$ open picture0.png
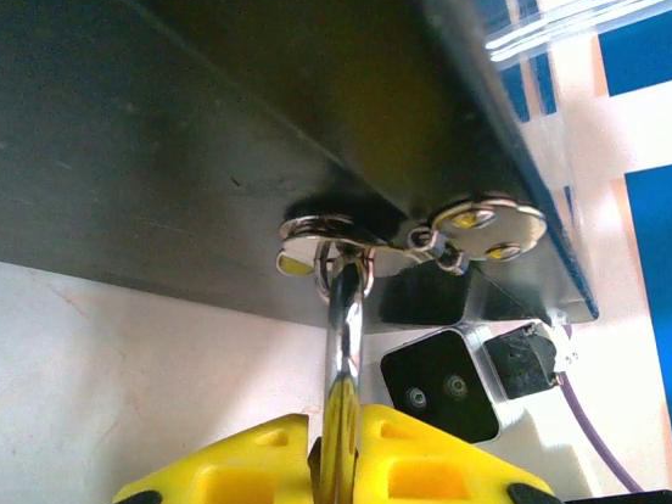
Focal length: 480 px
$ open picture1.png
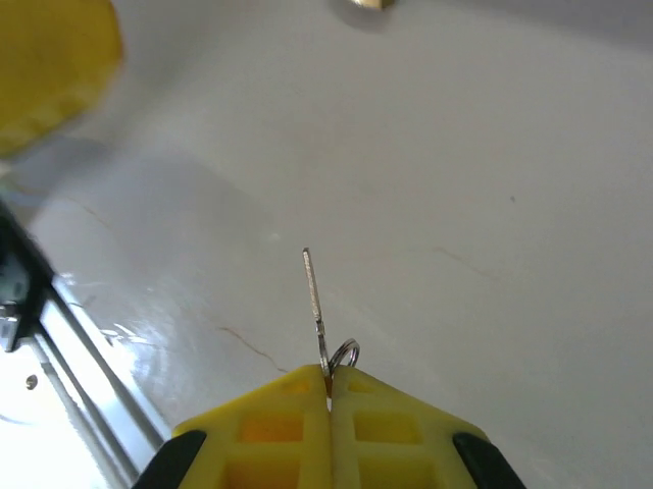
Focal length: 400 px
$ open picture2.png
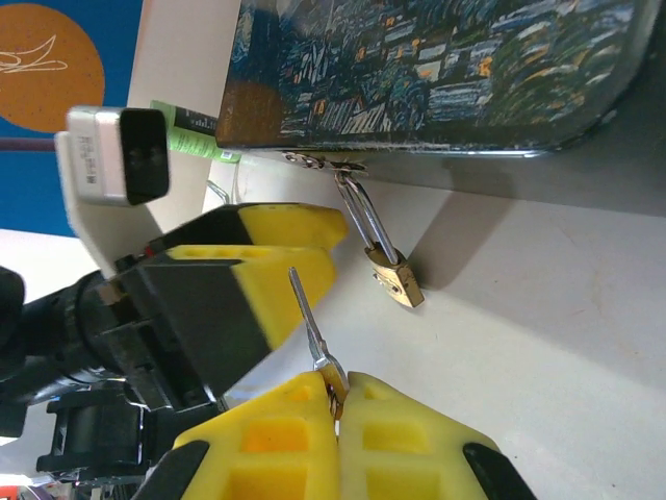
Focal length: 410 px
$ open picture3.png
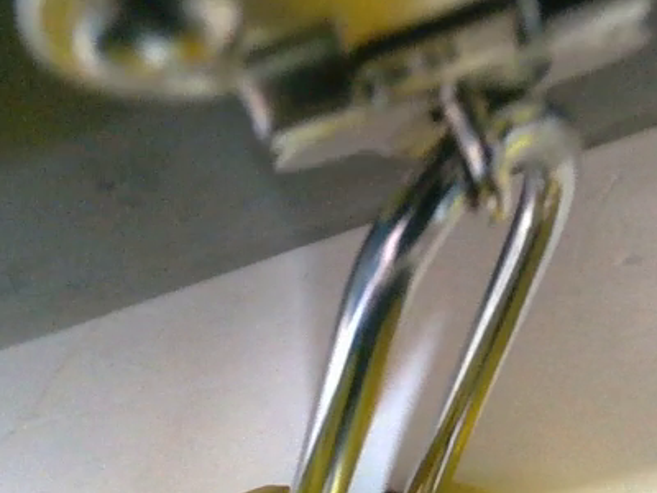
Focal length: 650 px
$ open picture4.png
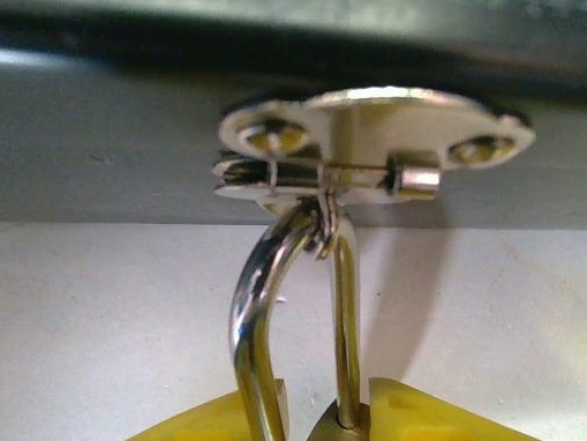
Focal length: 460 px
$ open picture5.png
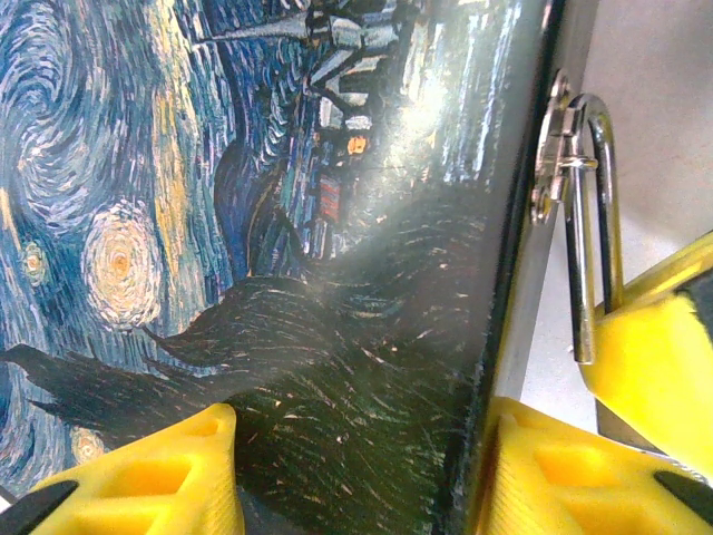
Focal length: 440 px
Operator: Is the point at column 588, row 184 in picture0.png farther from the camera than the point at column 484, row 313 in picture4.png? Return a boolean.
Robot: True
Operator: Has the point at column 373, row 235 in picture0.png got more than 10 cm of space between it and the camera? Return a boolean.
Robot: False
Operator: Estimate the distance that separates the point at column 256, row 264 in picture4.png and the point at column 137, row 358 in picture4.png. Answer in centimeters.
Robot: 5.9 cm
